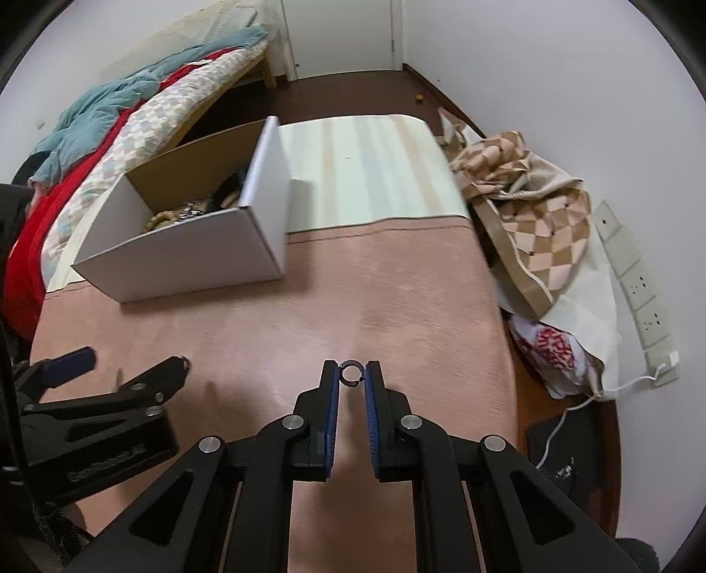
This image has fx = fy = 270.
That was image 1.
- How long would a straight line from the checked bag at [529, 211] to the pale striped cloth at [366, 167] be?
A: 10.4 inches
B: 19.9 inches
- B
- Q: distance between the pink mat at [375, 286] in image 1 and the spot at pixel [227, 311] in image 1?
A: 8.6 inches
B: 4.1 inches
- B
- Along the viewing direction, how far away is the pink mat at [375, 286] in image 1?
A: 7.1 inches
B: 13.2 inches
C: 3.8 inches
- A
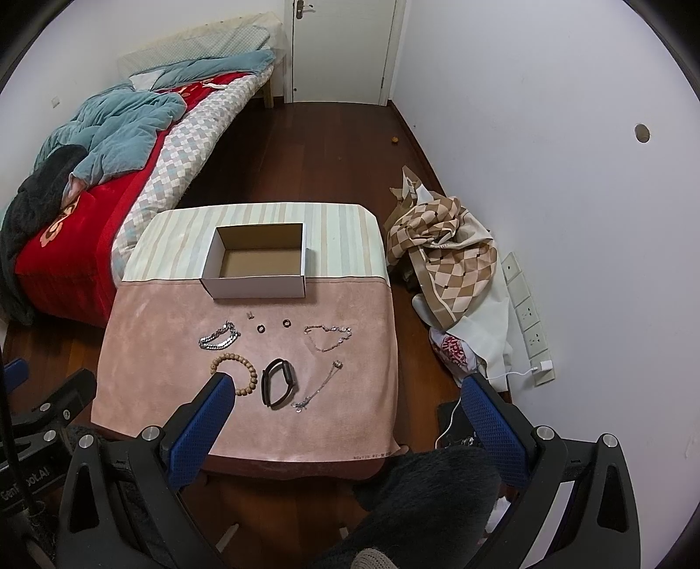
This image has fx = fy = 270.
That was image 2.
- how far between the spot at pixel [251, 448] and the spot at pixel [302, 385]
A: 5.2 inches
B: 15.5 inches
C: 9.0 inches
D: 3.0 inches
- A
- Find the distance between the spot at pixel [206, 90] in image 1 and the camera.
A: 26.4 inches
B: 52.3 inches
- A
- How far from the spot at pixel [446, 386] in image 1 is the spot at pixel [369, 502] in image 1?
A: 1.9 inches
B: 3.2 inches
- B
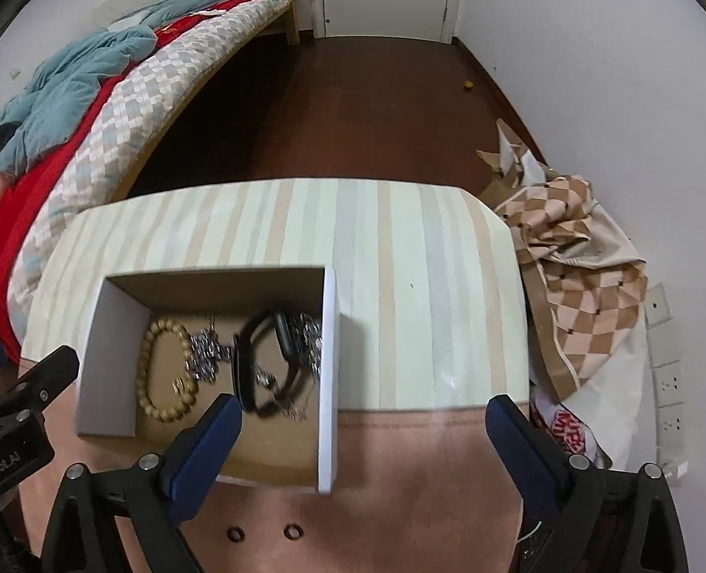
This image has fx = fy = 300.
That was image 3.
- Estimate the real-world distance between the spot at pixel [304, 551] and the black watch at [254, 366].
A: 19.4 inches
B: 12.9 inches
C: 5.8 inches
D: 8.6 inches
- C
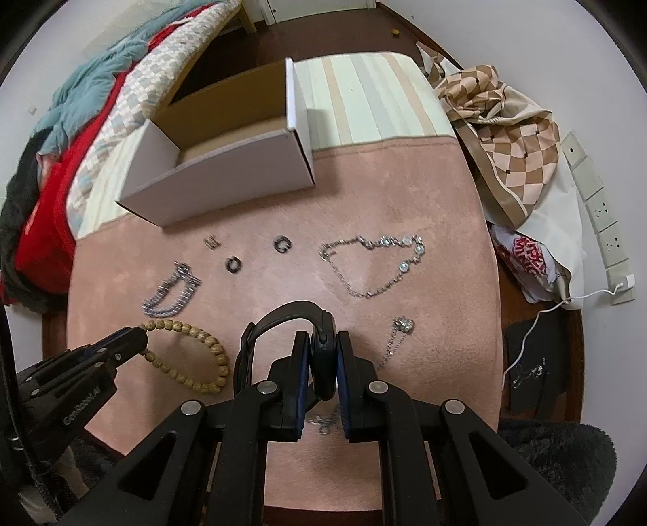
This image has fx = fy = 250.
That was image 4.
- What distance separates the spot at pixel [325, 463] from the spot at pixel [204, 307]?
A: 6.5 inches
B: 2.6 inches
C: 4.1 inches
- A
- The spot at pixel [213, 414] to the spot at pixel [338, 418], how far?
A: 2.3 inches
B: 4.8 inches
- B
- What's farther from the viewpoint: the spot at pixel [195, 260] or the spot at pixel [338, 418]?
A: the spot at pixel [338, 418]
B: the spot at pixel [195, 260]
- B
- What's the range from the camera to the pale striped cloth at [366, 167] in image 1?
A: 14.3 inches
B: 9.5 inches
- B
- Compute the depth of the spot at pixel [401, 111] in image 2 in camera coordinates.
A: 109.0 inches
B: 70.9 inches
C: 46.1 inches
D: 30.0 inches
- B
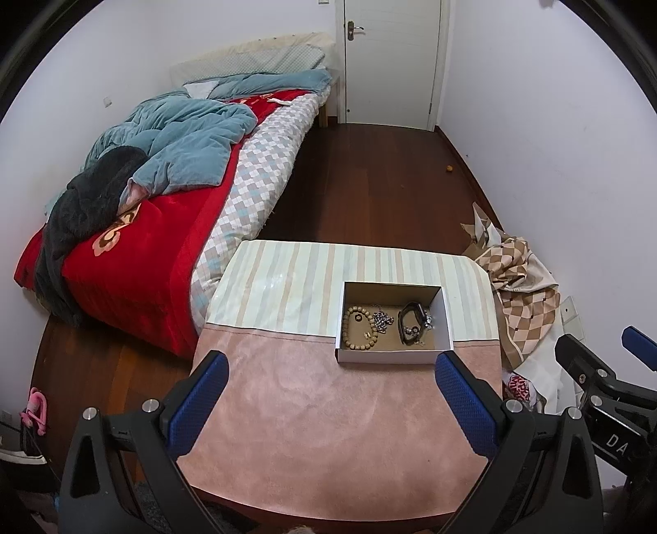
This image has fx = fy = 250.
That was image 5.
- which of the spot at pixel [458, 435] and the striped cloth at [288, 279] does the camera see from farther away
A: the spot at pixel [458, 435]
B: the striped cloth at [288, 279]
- B
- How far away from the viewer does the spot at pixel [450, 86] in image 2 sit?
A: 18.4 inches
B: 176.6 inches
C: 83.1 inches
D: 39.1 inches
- D
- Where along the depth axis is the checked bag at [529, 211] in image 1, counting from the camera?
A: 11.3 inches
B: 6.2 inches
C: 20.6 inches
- C
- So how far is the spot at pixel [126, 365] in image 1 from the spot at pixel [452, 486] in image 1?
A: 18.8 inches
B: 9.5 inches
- B
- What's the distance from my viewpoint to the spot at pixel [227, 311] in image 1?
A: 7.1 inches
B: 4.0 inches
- A
